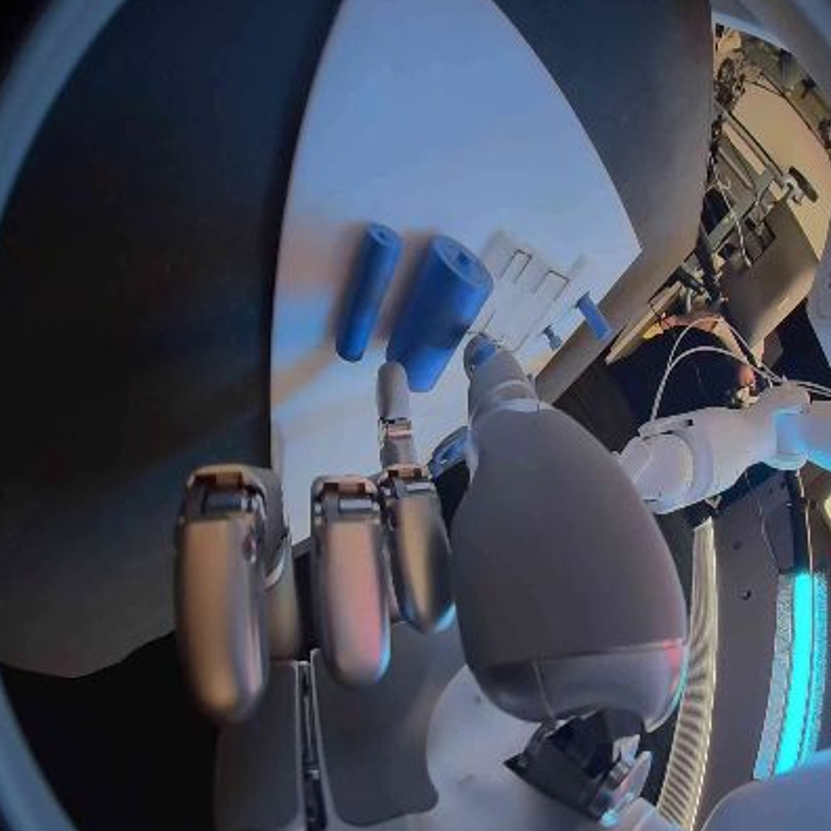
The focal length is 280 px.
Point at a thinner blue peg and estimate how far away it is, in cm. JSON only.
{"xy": [368, 288], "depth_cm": 9.8}
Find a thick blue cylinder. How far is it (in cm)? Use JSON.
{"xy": [437, 307], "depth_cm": 11.3}
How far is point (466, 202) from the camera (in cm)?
10.8
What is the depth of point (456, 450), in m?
0.382
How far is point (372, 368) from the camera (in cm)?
16.2
